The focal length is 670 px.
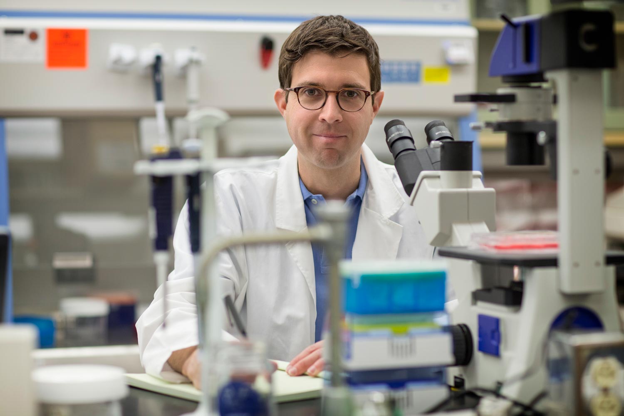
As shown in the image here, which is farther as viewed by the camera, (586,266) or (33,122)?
(33,122)

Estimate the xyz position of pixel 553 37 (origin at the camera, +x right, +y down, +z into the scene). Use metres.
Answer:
(0.35, -0.25, 0.98)

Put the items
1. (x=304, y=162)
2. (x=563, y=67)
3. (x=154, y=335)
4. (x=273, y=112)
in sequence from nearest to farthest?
1. (x=563, y=67)
2. (x=154, y=335)
3. (x=304, y=162)
4. (x=273, y=112)

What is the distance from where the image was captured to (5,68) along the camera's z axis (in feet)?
6.96

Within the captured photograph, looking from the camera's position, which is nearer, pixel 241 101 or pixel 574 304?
pixel 574 304

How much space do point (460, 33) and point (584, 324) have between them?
5.14 ft

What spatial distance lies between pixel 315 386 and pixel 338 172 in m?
0.84

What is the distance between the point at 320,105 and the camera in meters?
1.73

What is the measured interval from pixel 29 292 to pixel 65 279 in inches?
5.1

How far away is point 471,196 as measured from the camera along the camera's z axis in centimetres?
123

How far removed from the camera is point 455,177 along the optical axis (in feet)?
4.03

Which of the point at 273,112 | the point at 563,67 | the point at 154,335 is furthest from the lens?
the point at 273,112

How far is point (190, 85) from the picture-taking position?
214 cm

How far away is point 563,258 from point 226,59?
4.85 ft

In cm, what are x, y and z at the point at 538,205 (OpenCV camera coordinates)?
(109, -1, 326)

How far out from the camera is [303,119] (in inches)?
68.4

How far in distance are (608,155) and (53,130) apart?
188 cm

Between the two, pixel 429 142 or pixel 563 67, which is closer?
pixel 563 67

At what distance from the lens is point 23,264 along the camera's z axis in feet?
7.52

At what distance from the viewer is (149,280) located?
2.41m

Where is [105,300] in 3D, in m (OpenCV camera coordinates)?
(-0.70, 0.31, 2.27)

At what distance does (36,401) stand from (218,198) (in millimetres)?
971

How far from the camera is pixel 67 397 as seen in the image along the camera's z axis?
0.87 meters
